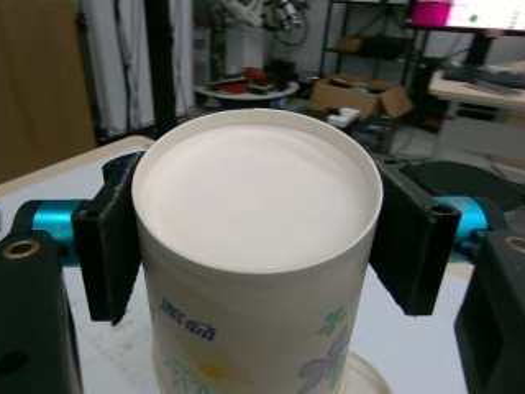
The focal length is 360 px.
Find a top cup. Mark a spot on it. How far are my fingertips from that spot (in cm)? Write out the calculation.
Where the fingertips would meet: at (249, 217), depth: about 11.2 cm
Top cup: at (260, 247), depth: about 7.4 cm
Ahead = object depth - fingertip depth = 7.4 - 11.2 = -3.8 cm
Right of the fingertips: about -0.1 cm
Down from the fingertips: about 0.4 cm
Total distance = sqrt(ahead^2 + right^2 + down^2) = sqrt((-3.8)^2 + (-0.1)^2 + 0.4^2) = 3.8 cm
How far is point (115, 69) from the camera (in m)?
2.101
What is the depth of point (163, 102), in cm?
156.9
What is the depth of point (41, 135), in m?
1.935
